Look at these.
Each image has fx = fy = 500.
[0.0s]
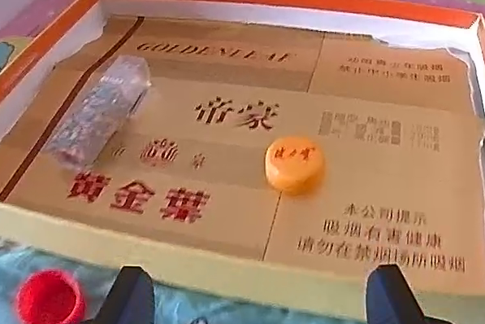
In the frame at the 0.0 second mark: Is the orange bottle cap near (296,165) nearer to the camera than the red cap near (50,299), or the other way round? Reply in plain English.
Looks like the red cap.
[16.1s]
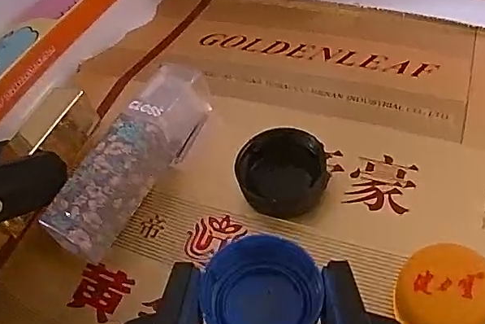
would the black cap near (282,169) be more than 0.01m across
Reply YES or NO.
YES
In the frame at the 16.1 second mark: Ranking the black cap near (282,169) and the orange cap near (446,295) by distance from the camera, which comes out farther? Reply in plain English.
The more distant is the black cap.
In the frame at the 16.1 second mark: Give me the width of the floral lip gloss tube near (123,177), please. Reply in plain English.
My estimate is 0.025m.
